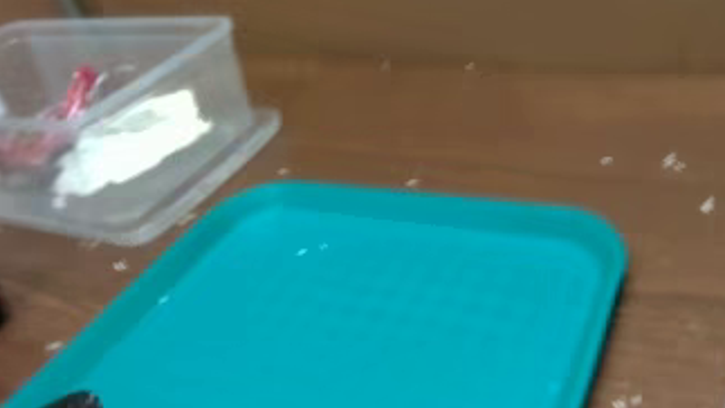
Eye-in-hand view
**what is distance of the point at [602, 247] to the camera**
roughly 40.9 cm

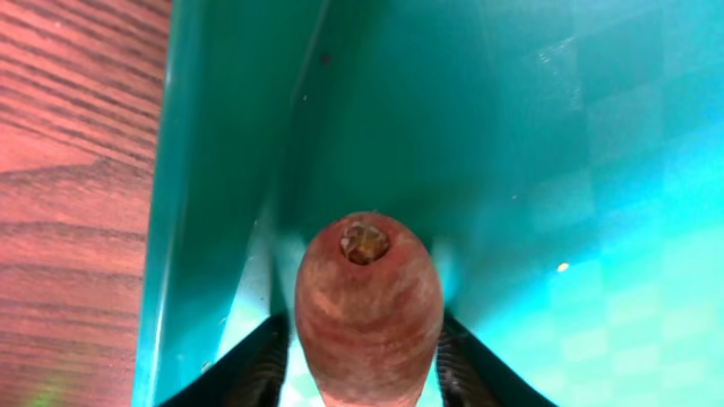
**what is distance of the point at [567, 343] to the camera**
roughly 10.0 cm

